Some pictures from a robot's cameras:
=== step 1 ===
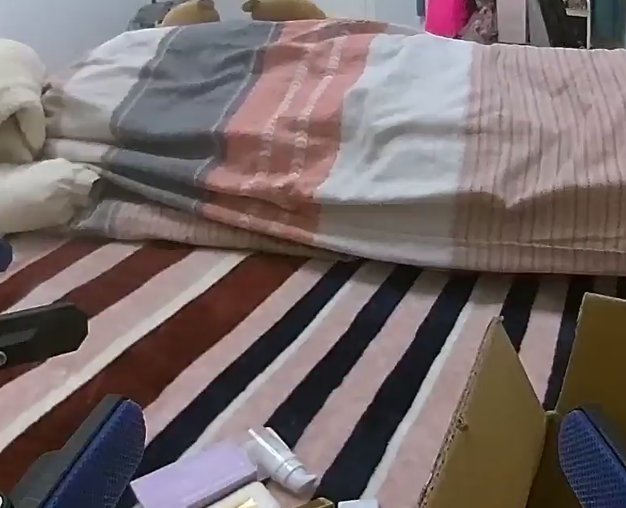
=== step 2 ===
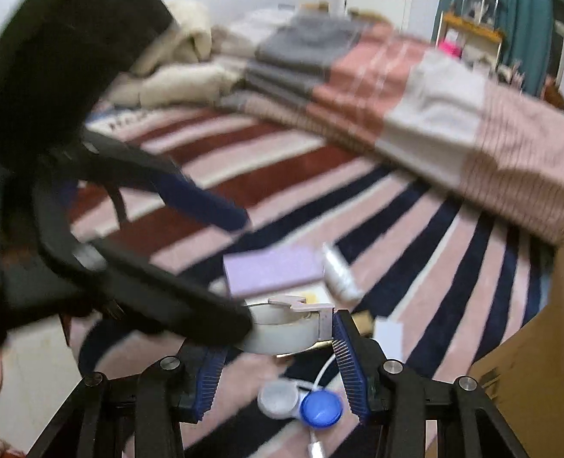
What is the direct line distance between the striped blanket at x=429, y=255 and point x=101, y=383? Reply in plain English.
It comes to 13.8 inches.
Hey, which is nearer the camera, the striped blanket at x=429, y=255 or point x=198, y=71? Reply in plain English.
Closer: the striped blanket at x=429, y=255
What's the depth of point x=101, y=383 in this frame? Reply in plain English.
Point x=101, y=383 sits about 2.2 inches away.
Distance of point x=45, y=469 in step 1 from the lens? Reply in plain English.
Depth: 3.2 inches.
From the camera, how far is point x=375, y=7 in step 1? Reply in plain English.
I'd estimate 114.5 inches.
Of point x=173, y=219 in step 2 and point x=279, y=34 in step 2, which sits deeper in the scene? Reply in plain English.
Point x=279, y=34 in step 2 lies farther out.
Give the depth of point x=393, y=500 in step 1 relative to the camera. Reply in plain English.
Depth: 12.5 inches.
